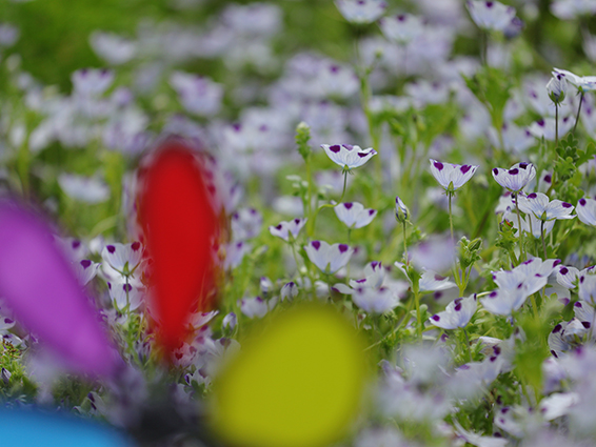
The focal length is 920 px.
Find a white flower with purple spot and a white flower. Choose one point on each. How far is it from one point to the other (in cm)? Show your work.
White flower with purple spot: at (518, 285), depth ≈ 35.3 cm
White flower: at (590, 82), depth ≈ 40.3 cm
Gap in the image plane ≈ 9.5 cm
Depth gap = 40.3 − 35.3 = 5.0 cm
Distance = √(gap in the image plane² + depth gap²) = √(9.5² + 5.0²) = 10.7 cm
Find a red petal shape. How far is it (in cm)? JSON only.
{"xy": [177, 237], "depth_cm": 33.5}
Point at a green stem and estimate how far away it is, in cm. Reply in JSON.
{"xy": [519, 229], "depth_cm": 38.8}
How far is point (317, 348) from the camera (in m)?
0.316
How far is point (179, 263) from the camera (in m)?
0.335
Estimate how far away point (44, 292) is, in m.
0.332
